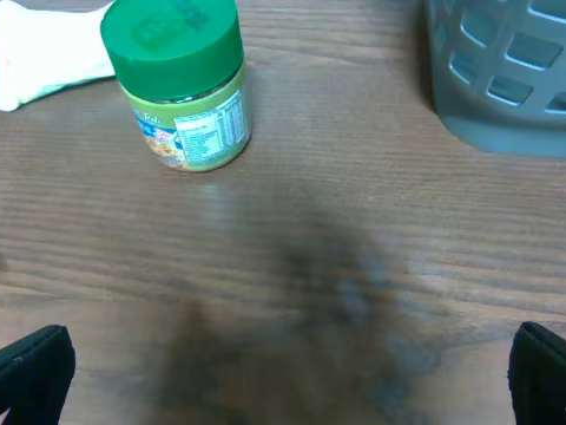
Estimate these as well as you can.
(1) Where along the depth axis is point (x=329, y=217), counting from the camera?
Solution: 21.6cm
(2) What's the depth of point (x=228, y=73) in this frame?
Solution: 18.8cm
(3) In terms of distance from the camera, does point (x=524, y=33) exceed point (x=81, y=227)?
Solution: no
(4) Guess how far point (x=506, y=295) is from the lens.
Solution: 19.3cm
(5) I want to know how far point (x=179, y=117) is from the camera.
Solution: 19.1cm
